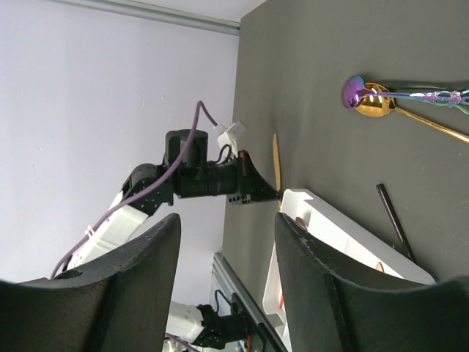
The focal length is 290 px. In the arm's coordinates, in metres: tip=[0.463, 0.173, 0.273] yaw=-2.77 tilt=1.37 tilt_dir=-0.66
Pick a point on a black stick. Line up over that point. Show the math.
Black stick: at (382, 190)
Spot straight below the gripper: right of the image
Gap right in the image: about -0.115 m
Gap up in the image: about 0.032 m
Image right, in the arm's axes = (cos(yaw), sin(yaw)) = (cos(-2.77), sin(-2.77)) = (-0.932, -0.363)
Image up, in the arm's axes = (-sin(yaw), cos(yaw)) = (0.363, -0.932)
Move = gap right * image right + gap up * image up = -0.115 * (-0.932, -0.363) + 0.032 * (0.363, -0.932) = (0.119, 0.012) m
Target = tip + move = (0.463, 0.173) + (0.119, 0.012) = (0.582, 0.185) m
Distance to move = sqrt(0.119^2 + 0.012^2) = 0.120 m
Lined up before the move (within 0.02 m)? 0.120 >= 0.02, so no
